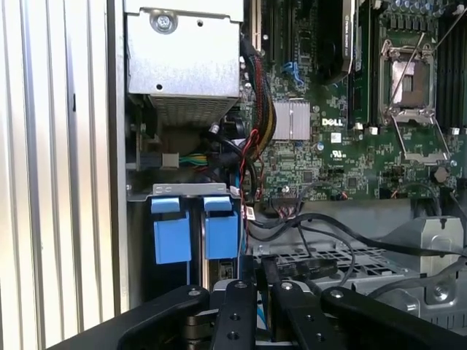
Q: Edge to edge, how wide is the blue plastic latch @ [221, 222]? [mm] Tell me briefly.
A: Around 20 mm across.
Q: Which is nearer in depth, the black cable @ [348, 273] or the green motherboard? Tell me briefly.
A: The black cable, it seems.
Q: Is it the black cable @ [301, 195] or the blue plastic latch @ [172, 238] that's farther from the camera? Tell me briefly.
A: Farther: the black cable
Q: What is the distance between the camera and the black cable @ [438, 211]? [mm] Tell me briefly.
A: I'd say 371 mm.
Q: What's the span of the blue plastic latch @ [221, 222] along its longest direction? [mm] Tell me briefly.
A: Approximately 39 mm.
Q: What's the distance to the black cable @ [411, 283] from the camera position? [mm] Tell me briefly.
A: Somewhere near 232 mm.
